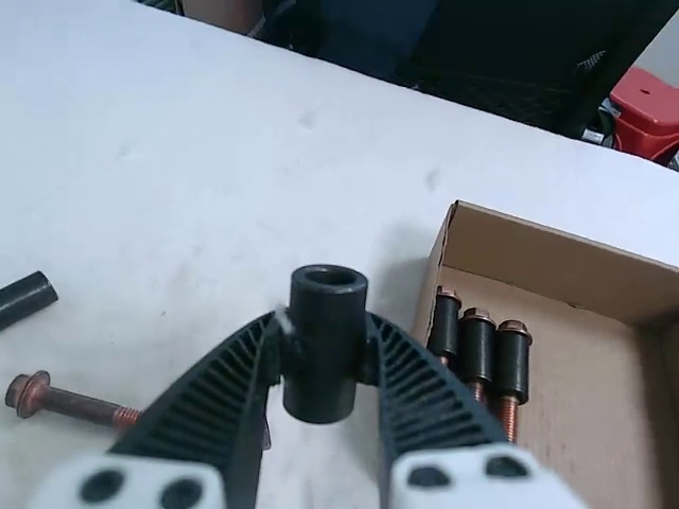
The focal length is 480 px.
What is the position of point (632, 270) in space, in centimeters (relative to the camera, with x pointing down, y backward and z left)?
(0.9, -26.7, -15.7)

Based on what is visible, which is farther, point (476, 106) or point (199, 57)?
point (476, 106)

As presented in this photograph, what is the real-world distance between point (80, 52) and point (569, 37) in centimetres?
50.0

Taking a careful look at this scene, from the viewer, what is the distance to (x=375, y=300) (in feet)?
0.909

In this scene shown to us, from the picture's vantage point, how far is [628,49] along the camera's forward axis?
1.767ft

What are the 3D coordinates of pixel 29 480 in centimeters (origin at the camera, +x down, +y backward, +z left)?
(9.2, -19.4, 13.1)

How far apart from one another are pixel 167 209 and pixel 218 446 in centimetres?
24.3

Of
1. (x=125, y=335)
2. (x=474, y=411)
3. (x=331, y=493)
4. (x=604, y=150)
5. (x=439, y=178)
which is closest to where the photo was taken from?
(x=474, y=411)

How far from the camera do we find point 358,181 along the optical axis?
34.5 cm

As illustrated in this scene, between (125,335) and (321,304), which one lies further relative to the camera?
(125,335)

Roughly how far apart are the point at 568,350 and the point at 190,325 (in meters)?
0.210

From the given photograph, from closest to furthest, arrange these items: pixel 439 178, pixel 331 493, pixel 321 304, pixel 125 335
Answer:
pixel 321 304
pixel 331 493
pixel 125 335
pixel 439 178

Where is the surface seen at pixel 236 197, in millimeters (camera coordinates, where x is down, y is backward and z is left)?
(-38, -317, 75)

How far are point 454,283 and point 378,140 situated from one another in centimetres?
14.6

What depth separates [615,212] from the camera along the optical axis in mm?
365

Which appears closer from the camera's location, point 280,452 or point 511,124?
point 280,452

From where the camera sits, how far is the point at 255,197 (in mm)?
319

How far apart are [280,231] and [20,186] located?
162mm

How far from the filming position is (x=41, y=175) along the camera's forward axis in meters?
0.305

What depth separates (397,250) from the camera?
30.6cm

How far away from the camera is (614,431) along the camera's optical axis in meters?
0.245

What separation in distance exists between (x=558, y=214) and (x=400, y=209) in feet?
0.394

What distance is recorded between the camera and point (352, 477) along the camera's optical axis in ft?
0.697
